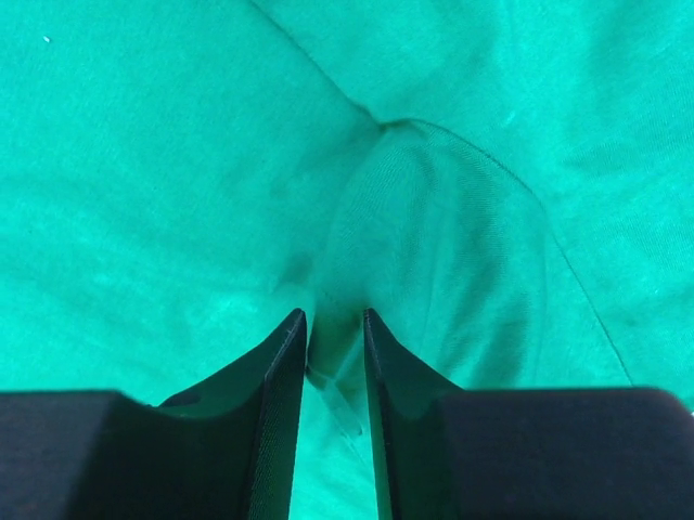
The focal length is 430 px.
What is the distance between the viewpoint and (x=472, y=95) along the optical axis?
0.133 m

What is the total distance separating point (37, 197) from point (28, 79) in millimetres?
43

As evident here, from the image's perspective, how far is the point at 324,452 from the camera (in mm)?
202

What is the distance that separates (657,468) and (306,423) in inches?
6.97

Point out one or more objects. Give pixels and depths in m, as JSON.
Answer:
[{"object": "green t-shirt", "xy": [163, 163], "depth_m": 0.153}]

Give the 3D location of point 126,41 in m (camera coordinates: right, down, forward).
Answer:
(-0.073, -0.072, 0.137)

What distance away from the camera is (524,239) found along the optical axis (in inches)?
6.03

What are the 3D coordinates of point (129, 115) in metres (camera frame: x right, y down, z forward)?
(-0.077, -0.051, 0.147)

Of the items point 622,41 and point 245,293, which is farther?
point 245,293

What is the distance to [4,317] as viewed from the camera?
7.20 inches

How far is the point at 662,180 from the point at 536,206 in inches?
1.77

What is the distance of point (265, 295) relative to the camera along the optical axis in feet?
0.576

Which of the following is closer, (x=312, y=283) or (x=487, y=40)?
(x=487, y=40)

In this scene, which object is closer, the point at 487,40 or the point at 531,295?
the point at 487,40

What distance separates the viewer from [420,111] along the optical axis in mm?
138

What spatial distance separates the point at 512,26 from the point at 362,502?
217 mm

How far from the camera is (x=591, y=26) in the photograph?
0.128 metres

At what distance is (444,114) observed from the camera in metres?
0.137
